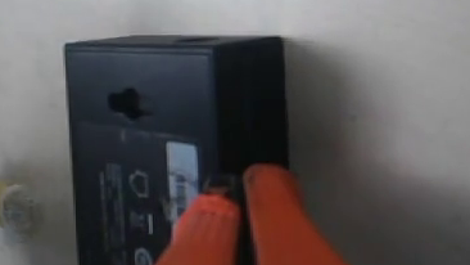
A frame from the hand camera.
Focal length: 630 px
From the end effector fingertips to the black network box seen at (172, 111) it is 2.7 centimetres.
